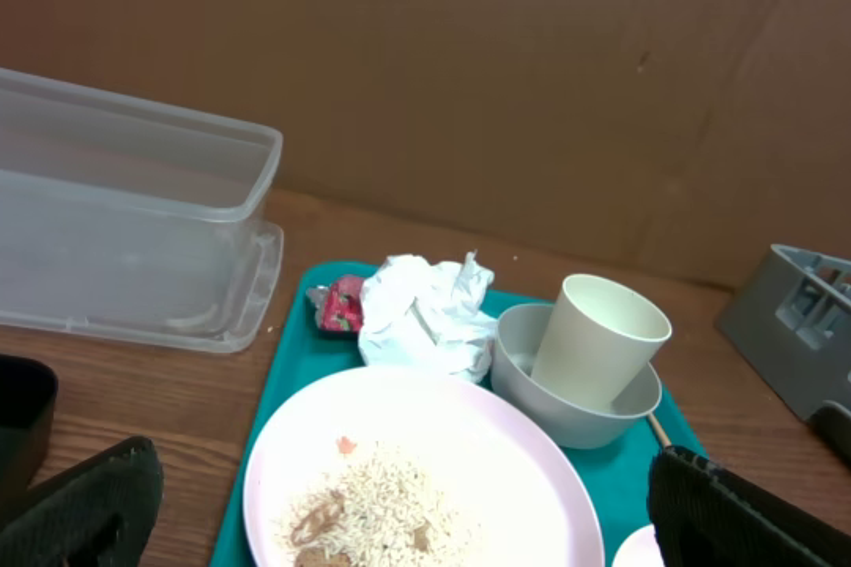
Query: Imagine wiping the image blank with a sideways stroke beginning at the left border. Does the white cup near [607, 329] vanish ahead of the centre point?
Result: no
Query: Sharing only one half of the picture, left or right, which half would mostly leave out the chopstick near [656, 427]?
Result: left
